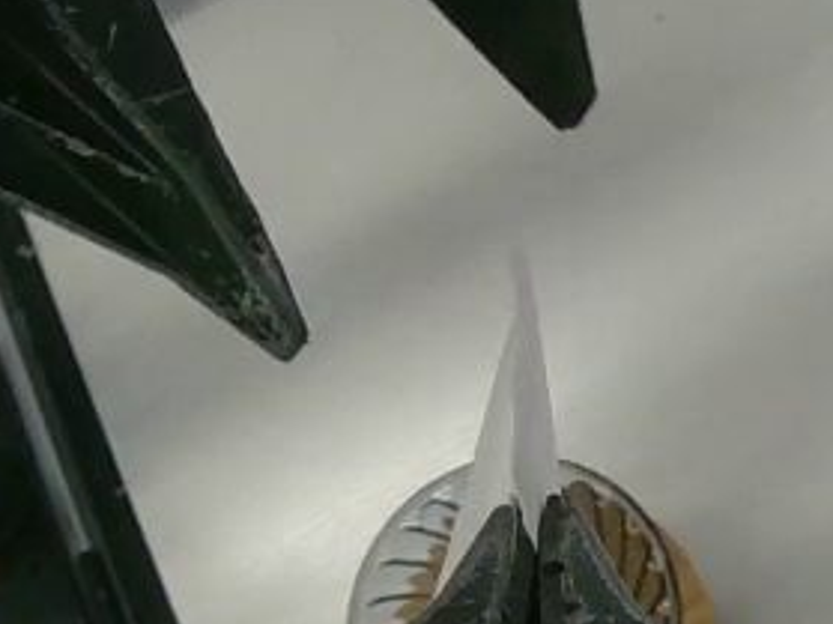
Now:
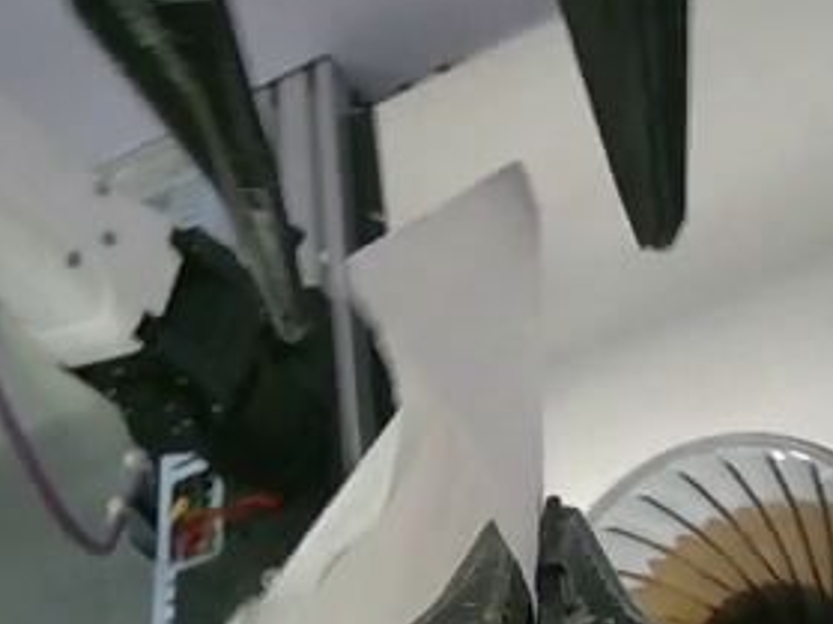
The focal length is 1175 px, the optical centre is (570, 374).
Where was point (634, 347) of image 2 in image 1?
[331, 354]
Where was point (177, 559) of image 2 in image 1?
out of view
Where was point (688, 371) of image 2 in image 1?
[387, 370]
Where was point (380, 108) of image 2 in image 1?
out of view
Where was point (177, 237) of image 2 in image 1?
out of view
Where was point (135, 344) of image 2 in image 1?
out of view
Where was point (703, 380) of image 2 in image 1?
[403, 376]
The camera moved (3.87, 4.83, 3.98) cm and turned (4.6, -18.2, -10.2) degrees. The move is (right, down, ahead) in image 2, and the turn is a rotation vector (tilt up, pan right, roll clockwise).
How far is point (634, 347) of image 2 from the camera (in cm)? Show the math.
Match in image 1: (331, 354)
Lens distortion: small
With the camera's turn undone = (331, 354) rotated by (-4.6, 18.2, 10.2) degrees = (705, 440)
Disparity in y = 440 − 347 = 93 px
Pixels from centre = 440 − 374 = 66 px
Depth = (focal length × move down − pixels from centre × move ahead) ÷ disparity = (1175 × 4.83 − 66 × 3.98) ÷ 93 = (5675.25 − 262.68) ÷ 93 = 5412.57 ÷ 93 = 58.2 cm
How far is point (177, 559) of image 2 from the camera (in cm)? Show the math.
Match in image 1: out of view, so can't triangulate
Estimated depth ≈ 62.5 cm
